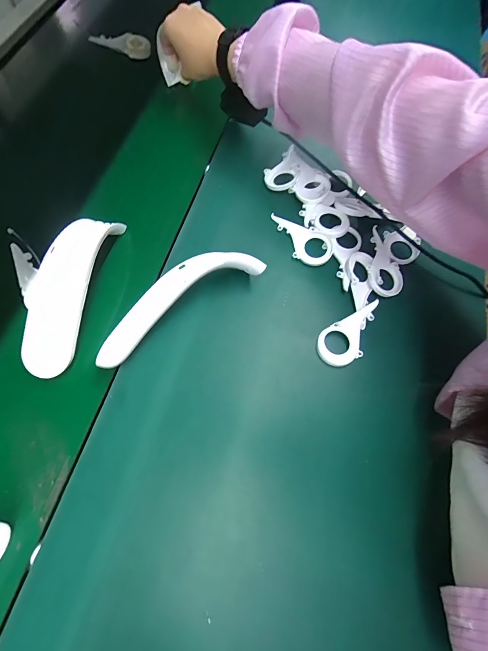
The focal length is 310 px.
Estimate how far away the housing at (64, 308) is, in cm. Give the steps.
Opposite edges: (91, 219), (28, 373)
Actual span ≈ 18.3 cm
Span in pixels = √((91 - 28)² + (373 - 219)²) = 166 px
Depth = focal length · actual span / span in pixels = 310 · 18.3 / 166 = 34.2 cm
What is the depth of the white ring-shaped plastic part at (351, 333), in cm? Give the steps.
Opposite edges: (377, 299), (322, 360)
Actual span ≈ 9.3 cm
Span in pixels = √((377 - 322)² + (360 - 299)²) = 82 px
Depth = focal length · actual span / span in pixels = 310 · 9.3 / 82 = 35.2 cm
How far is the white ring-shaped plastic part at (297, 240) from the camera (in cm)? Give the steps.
Opposite edges: (270, 217), (332, 245)
Actual span ≈ 8.6 cm
Span in pixels = √((332 - 270)² + (245 - 217)²) = 68 px
Depth = focal length · actual span / span in pixels = 310 · 8.6 / 68 = 39.2 cm
